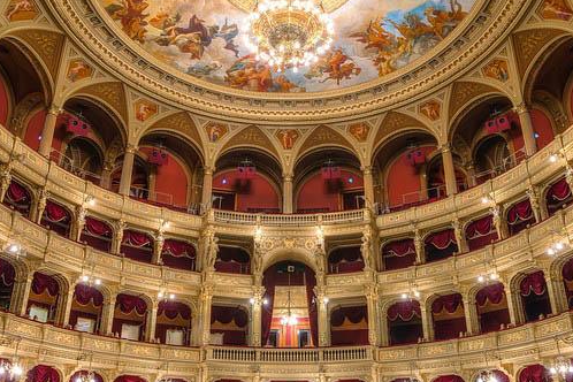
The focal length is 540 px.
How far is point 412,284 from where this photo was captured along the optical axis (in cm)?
2261

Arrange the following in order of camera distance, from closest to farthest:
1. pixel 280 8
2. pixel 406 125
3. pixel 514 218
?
1. pixel 280 8
2. pixel 514 218
3. pixel 406 125

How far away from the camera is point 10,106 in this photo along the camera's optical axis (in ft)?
71.0

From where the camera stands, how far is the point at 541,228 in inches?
731

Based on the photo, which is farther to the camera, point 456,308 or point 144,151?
point 144,151

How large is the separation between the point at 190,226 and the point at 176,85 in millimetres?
6448

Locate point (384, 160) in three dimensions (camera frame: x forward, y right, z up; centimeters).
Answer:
(2801, 512, 159)

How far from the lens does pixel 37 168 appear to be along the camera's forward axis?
65.2 ft

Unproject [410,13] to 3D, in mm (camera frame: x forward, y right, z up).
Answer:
(21508, 4946, 7106)

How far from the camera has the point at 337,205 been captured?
28048mm

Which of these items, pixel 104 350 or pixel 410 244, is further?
pixel 410 244

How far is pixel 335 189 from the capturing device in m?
28.4

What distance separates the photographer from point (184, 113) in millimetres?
25637

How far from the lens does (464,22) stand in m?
21.2

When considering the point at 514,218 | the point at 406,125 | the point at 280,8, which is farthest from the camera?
the point at 406,125

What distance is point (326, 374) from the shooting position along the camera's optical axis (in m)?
22.1

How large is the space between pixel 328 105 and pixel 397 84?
346cm

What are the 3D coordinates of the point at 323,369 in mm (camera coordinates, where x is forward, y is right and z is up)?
(22148, 1539, -7363)

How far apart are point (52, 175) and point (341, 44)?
1297 centimetres

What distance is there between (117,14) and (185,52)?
3339 millimetres

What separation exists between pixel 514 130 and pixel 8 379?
21769mm

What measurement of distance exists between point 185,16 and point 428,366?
16861 mm
